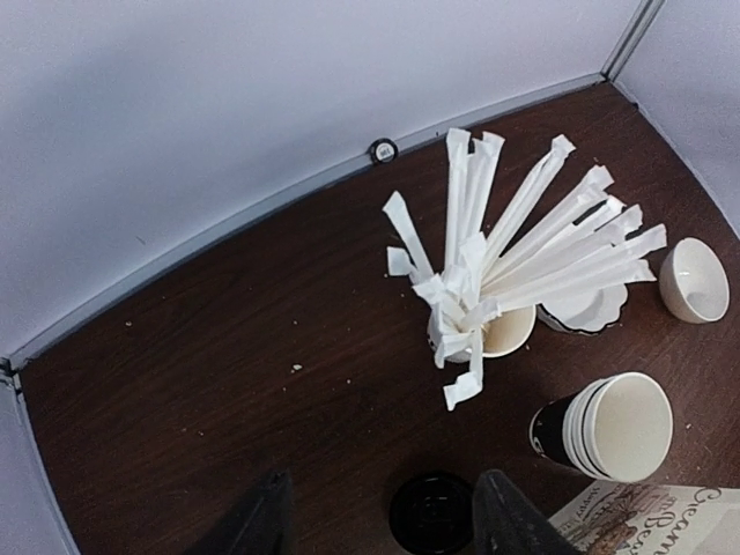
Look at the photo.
Operator: What depth does the camera see the point at 241,510 at?
Robot: 7.0 centimeters.
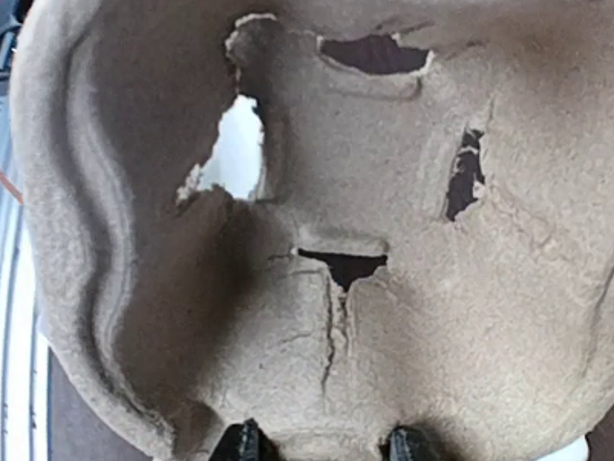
Operator: What depth does the camera see the point at 525,72 at?
Robot: 8.0 centimeters.
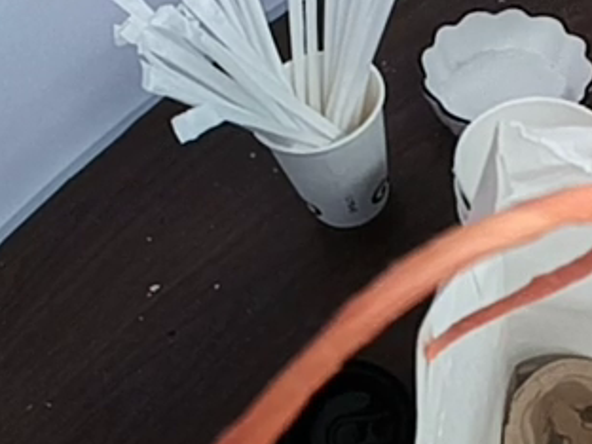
Operator: What depth does the camera see the point at 29,344 at?
Robot: 51.1 centimeters.
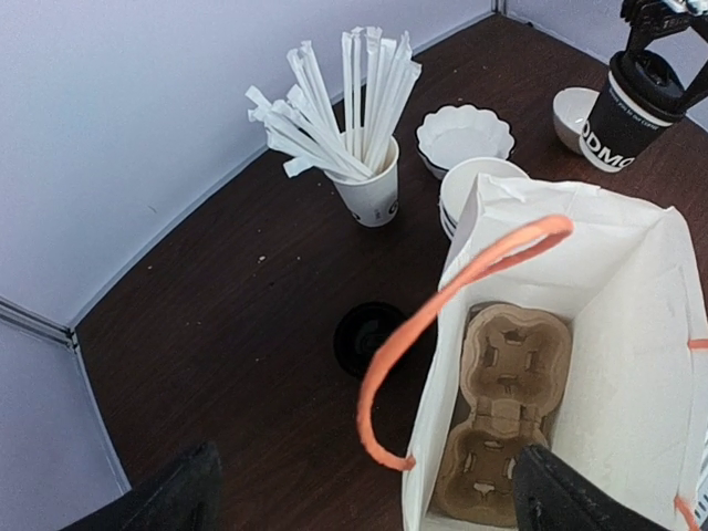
Operator: What depth does the camera see the point at 676,309 at?
Robot: 14.1 centimeters.
